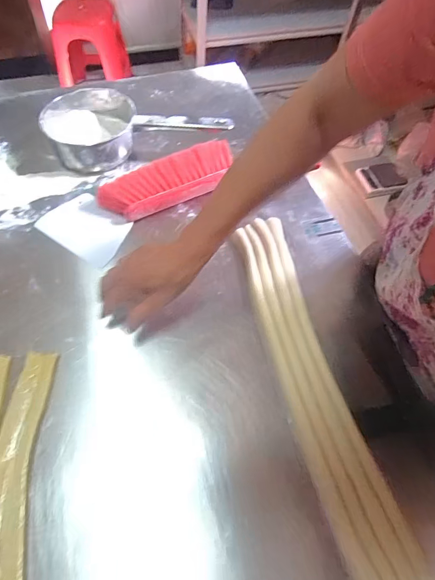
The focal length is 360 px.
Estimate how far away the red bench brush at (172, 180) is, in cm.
61.7
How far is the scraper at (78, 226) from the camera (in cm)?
59.5
